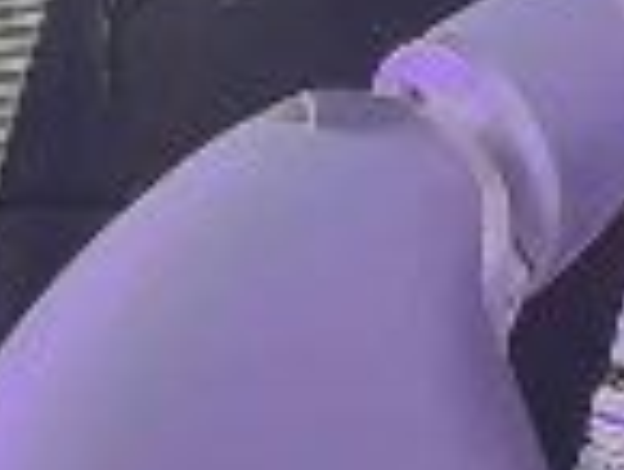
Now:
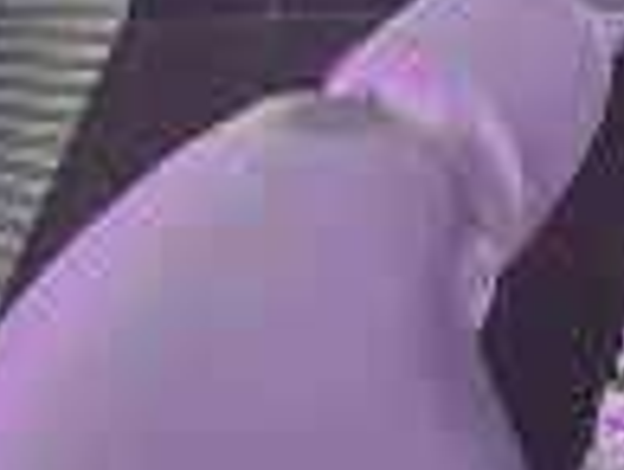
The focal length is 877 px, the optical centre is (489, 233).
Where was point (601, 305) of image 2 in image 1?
out of view
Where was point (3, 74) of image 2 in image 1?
out of view
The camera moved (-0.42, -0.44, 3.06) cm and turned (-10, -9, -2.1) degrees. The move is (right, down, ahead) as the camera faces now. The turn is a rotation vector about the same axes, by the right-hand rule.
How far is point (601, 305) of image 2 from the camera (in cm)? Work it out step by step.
Same point in image 1: out of view, so can't triangulate
Estimated depth ≈ 66.6 cm
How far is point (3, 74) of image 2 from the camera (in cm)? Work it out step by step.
Same point in image 1: out of view, so can't triangulate
Estimated depth ≈ 111.1 cm
